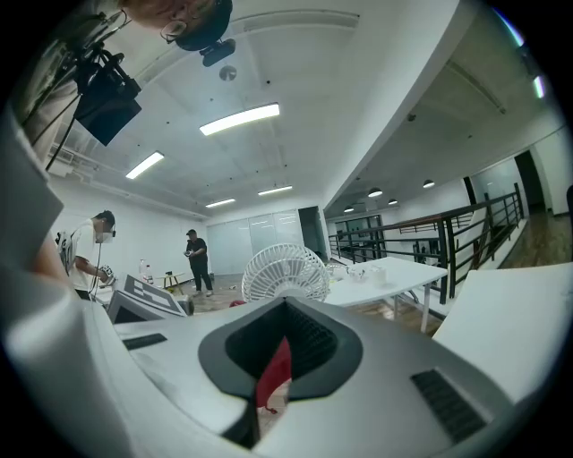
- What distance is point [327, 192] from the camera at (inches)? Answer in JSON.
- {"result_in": 173}
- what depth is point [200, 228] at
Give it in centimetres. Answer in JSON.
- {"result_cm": 533}
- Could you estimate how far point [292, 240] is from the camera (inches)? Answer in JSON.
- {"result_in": 205}
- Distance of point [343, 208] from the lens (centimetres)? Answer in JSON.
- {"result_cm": 555}
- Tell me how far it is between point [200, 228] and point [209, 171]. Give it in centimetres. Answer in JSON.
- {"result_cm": 277}
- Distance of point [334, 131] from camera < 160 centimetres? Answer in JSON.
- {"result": false}
